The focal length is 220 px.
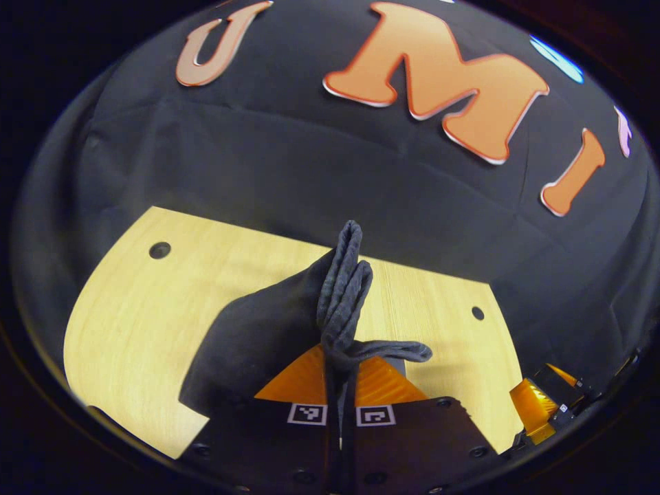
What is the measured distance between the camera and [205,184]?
0.422m

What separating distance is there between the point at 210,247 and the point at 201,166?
20.9 cm

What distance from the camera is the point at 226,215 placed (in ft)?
1.564

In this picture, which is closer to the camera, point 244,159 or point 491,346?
point 244,159

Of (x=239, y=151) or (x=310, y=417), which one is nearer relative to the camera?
(x=310, y=417)

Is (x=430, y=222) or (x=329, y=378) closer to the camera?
(x=329, y=378)

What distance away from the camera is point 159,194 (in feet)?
1.469

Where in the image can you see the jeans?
(342, 295)

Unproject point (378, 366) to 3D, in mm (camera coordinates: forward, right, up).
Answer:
(109, 27, -79)

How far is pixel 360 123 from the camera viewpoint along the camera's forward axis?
0.272 m

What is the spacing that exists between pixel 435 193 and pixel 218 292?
0.389m

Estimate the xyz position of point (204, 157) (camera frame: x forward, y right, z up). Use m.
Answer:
(0.373, -0.266, 0.214)

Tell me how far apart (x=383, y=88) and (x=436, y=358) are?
559 mm

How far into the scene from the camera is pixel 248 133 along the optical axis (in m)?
0.333

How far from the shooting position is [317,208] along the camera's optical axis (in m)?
0.400

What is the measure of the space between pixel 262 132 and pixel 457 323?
65.7cm

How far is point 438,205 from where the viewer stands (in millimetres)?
341

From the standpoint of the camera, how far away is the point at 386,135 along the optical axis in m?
0.273
